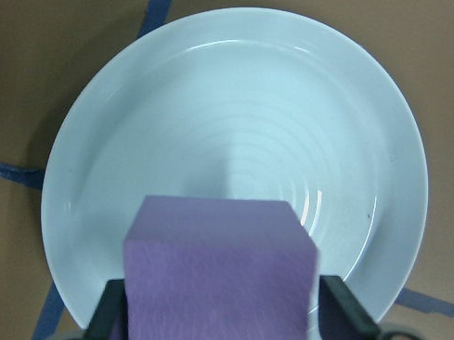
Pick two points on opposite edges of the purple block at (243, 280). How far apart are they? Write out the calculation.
Actual size: about 6.0 cm
Edges: (124, 280), (316, 280)
Apparent size = 316 - 124 = 192 px
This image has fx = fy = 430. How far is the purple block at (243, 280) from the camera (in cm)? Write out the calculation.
Depth = focal length * actual size / apparent size = 430 * 6.0 / 192 = 13.4 cm
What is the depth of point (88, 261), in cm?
21.0
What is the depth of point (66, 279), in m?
0.202
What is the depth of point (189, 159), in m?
0.212
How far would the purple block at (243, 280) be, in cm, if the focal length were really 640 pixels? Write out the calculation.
Depth = focal length * actual size / apparent size = 640 * 6.0 / 192 = 20.0 cm
